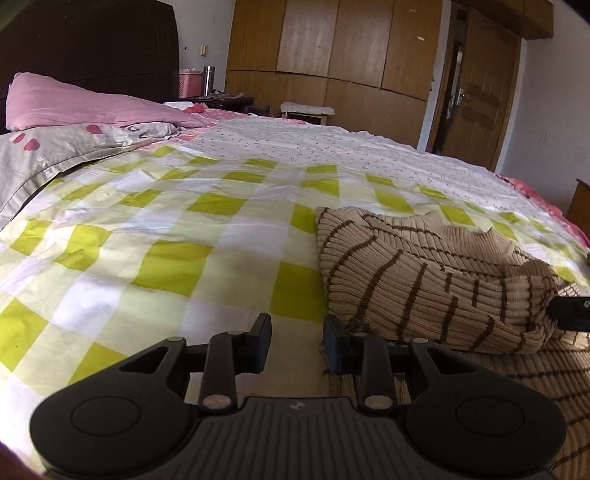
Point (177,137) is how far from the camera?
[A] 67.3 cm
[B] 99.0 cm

A

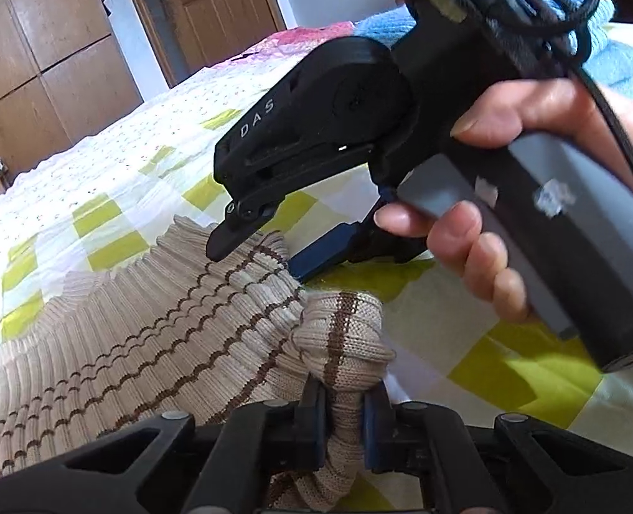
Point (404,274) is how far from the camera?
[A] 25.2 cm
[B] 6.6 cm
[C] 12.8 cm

A

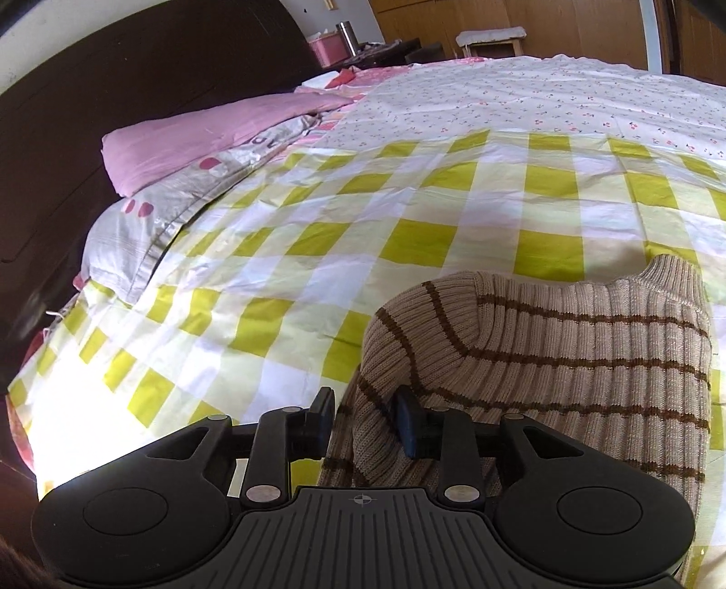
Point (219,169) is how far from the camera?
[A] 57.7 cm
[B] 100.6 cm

A

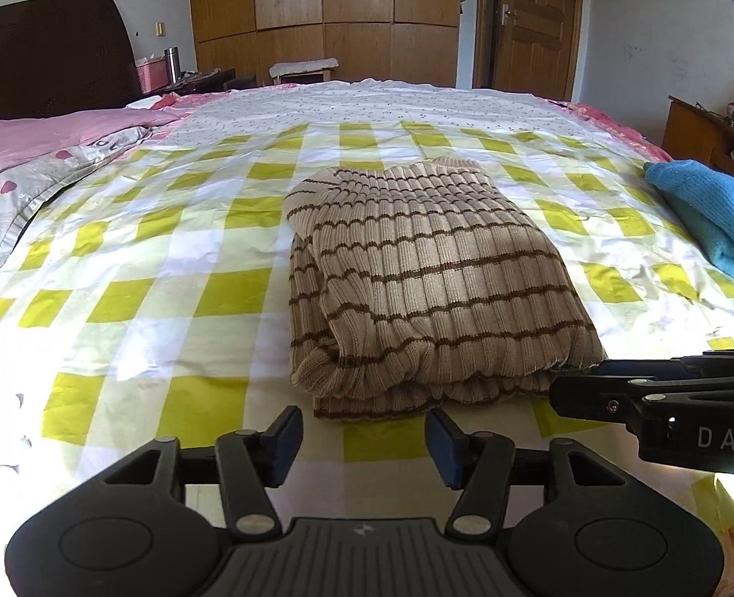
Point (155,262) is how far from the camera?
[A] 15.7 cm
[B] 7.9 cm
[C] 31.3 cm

C

